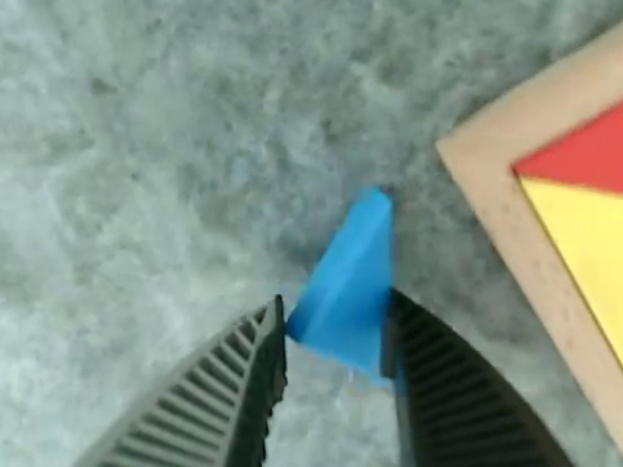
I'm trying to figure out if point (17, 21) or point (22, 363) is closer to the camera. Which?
point (17, 21)

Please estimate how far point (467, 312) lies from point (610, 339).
3.0 centimetres

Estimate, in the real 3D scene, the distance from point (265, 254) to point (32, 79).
5.4 centimetres

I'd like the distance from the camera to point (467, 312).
12.9 centimetres

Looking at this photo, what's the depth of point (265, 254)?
12.3 centimetres

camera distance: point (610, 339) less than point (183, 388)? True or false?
false

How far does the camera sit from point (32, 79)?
10.9 centimetres

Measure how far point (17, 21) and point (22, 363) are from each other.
7.4 centimetres

